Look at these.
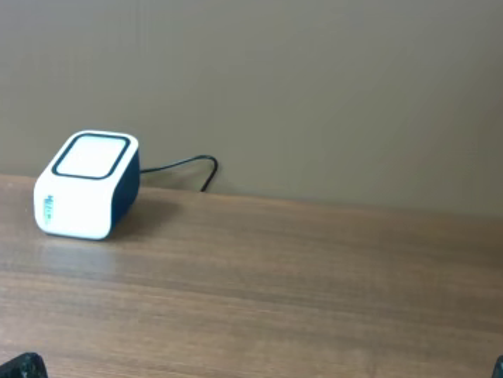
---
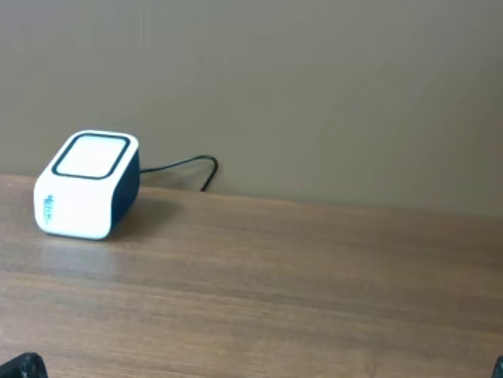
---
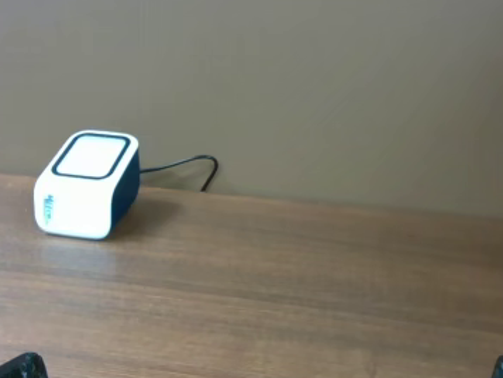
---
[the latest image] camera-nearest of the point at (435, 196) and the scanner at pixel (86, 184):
The scanner at pixel (86, 184)
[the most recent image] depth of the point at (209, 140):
637 millimeters
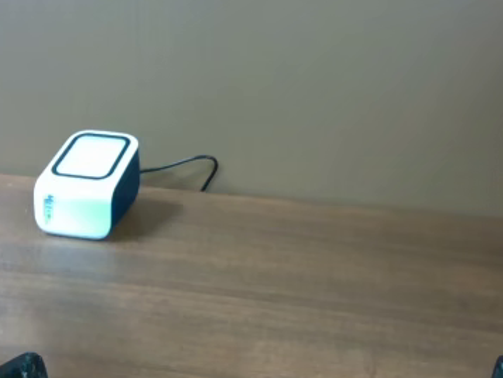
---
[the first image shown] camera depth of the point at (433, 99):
583 millimeters
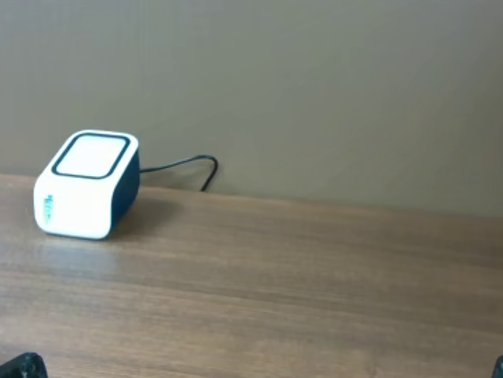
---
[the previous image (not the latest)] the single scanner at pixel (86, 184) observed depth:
502 millimeters
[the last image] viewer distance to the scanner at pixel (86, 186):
498 millimeters
